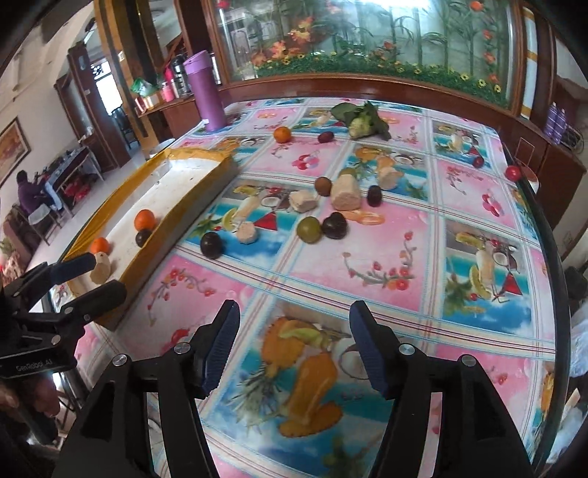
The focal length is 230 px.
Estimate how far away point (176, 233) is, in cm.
25.1
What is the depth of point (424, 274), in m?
0.18
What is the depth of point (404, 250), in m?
0.20
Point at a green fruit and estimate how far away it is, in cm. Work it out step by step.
Pixel: (309, 231)
Endpoints: (301, 220), (318, 240)
Size in the image = sqrt((318 - 301)^2 + (240 - 220)^2) = 26 px
Actual size ≈ 2.5 cm
Depth = focal length * actual size / size in the image = 230 * 2.5 / 26 = 22.1 cm
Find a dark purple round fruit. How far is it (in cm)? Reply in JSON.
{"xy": [139, 238], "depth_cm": 24.7}
